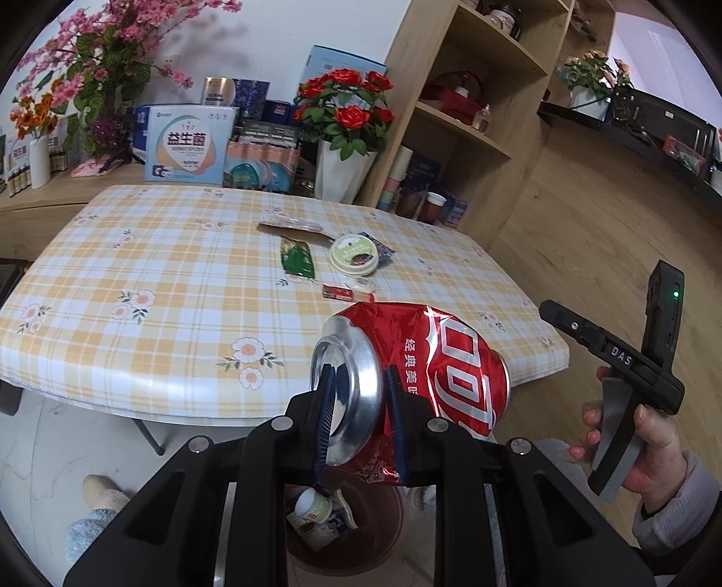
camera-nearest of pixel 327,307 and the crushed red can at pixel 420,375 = crushed red can at pixel 420,375
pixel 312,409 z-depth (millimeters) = 87
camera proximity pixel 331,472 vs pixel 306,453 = pixel 306,453
